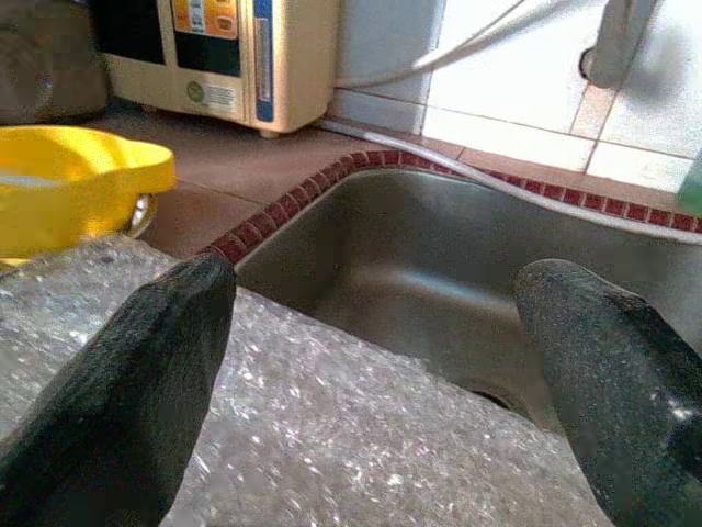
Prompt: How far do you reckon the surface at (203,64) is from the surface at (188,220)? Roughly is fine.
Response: 18 centimetres or so.

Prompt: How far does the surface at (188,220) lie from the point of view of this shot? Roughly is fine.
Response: Maybe 31 centimetres.

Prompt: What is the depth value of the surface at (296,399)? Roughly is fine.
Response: I'd say 14 centimetres.

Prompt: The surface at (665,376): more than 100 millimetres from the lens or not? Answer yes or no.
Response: No

